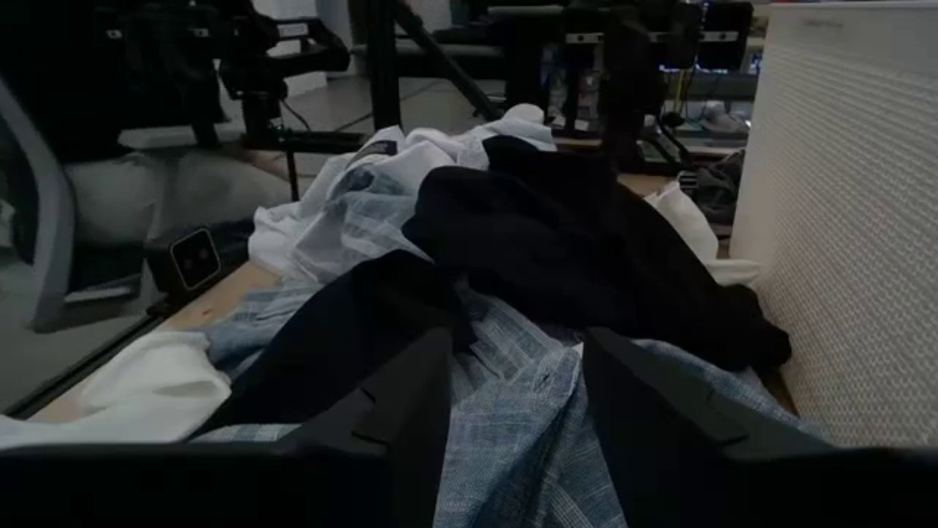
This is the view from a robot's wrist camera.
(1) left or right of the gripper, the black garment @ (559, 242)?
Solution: right
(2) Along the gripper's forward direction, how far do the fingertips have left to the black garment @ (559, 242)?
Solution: about 14.5 centimeters
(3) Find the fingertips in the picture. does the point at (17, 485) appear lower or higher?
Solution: lower
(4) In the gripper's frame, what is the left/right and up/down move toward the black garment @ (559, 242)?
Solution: right by 3.4 centimeters, then down by 2.1 centimeters
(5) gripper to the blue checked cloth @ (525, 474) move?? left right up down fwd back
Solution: right by 0.6 centimeters, then down by 6.2 centimeters, then forward by 2.5 centimeters
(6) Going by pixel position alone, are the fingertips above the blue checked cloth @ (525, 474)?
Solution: yes
